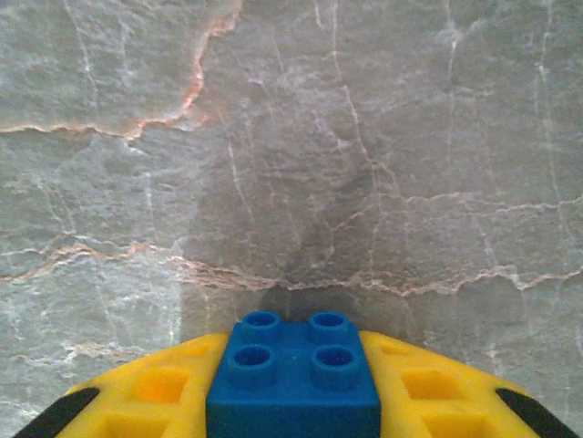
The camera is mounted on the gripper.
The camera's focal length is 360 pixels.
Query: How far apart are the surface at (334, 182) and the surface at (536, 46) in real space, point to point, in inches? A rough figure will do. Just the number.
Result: 2
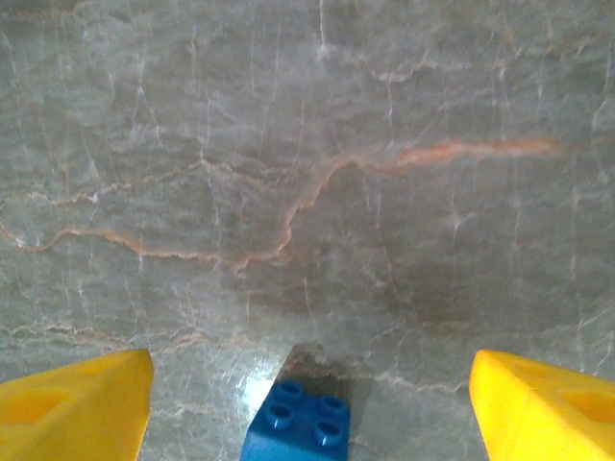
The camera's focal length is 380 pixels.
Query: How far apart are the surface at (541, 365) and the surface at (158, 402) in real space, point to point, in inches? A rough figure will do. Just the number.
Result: 5
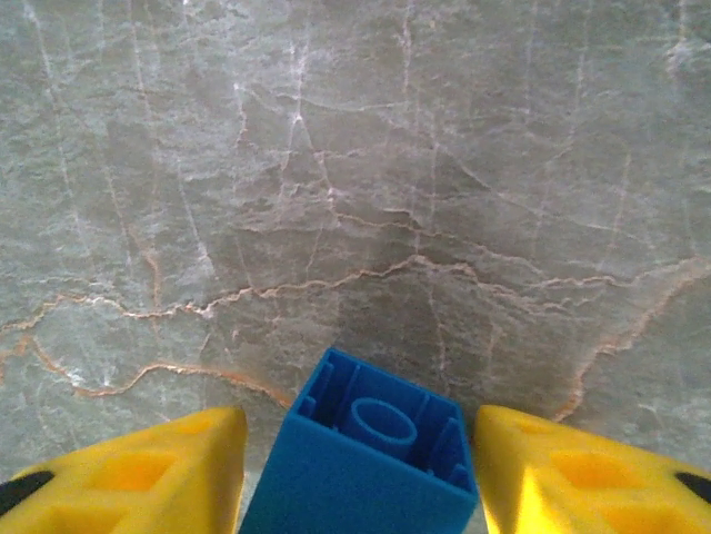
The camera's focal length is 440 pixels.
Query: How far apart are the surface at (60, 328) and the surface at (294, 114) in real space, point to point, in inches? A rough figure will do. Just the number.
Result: 3
